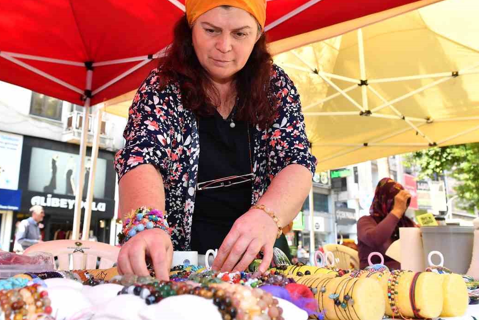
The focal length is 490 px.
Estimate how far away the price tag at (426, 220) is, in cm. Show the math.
Edges: (415, 220), (435, 219)
Actual size: about 11.6 cm
Size in pixels = sqrt((435 - 415)^2 + (220 - 219)^2) = 20 px
Distance = focal length * actual size / size in pixels = 490 * 11.6 / 20 = 284.2 cm
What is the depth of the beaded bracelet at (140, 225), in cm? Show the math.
Edges: (118, 241), (171, 229)
Actual size: about 10.6 cm
Size in pixels = sqrt((171 - 118)^2 + (241 - 229)^2) = 54 px
Distance = focal length * actual size / size in pixels = 490 * 10.6 / 54 = 96.2 cm
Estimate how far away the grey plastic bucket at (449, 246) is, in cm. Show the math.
Edges: (422, 249), (472, 249)
Actual size: about 24.5 cm
Size in pixels = 472 - 422 = 50 px
Distance = focal length * actual size / size in pixels = 490 * 24.5 / 50 = 240.1 cm
